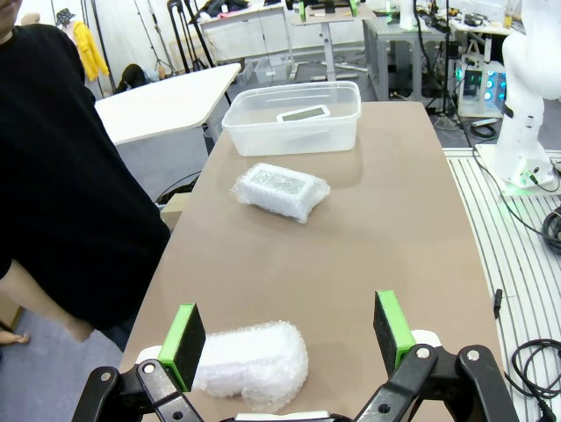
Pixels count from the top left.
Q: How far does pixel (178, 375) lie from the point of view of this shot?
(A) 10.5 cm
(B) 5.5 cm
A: A
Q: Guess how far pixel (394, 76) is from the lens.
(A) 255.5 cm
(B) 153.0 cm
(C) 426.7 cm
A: A
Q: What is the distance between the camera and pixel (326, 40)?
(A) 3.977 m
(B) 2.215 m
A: B
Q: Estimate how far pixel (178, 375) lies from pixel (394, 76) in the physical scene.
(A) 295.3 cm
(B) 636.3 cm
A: A
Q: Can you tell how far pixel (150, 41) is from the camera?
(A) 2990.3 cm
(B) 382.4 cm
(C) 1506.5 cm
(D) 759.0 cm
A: B
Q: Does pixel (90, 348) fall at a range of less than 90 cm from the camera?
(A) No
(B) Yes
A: A
